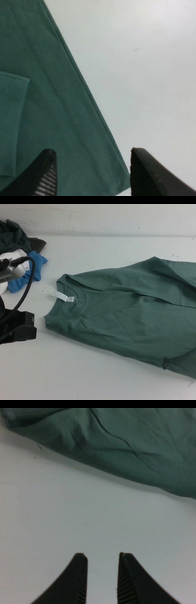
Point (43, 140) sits 209 mm from the camera.
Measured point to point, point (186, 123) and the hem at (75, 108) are 106 mm apart.
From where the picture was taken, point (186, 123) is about 237 mm away.
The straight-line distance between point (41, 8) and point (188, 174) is 203 mm.
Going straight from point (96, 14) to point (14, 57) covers 74 mm.
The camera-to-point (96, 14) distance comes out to 203 mm.
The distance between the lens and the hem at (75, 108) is 210 mm.
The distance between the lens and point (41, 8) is 192 mm.
